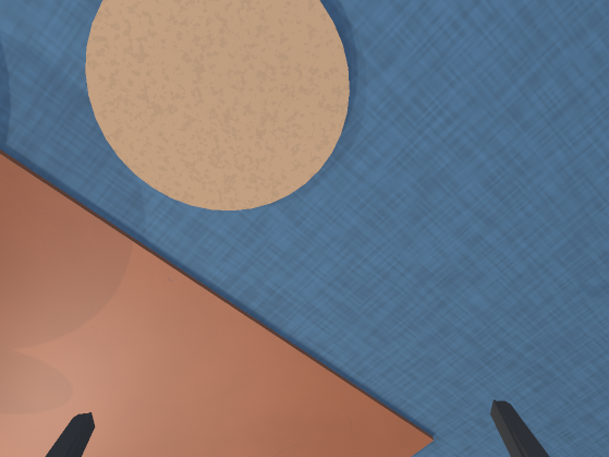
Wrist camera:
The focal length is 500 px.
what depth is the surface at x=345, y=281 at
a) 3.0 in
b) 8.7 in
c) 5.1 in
b)
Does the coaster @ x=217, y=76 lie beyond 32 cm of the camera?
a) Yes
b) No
b)
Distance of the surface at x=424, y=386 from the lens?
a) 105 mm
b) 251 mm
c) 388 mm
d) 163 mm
b)
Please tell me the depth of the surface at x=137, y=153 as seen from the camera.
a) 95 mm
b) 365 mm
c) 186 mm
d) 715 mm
c)
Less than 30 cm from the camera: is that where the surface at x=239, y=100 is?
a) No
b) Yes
b)
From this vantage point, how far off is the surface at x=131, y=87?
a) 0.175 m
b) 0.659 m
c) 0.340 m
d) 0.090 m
a)
